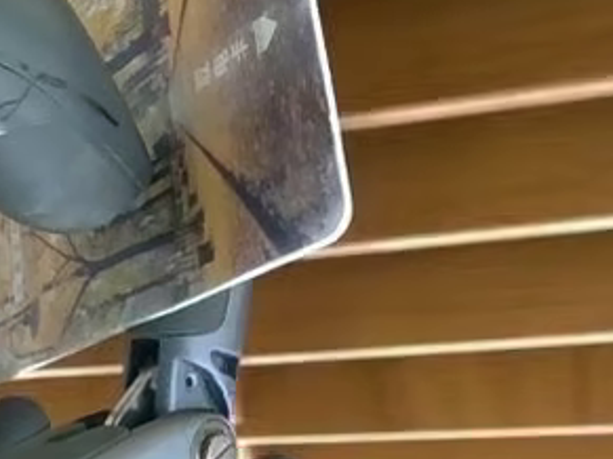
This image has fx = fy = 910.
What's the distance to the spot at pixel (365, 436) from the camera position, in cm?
It's 21.3 cm away.

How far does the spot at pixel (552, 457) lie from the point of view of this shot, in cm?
Close to 22.4 cm.

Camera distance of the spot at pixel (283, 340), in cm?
It's 20.3 cm away.

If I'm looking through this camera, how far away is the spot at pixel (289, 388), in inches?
About 8.6 in.

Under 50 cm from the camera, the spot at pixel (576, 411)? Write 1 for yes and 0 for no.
1

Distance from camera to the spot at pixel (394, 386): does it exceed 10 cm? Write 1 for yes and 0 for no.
1

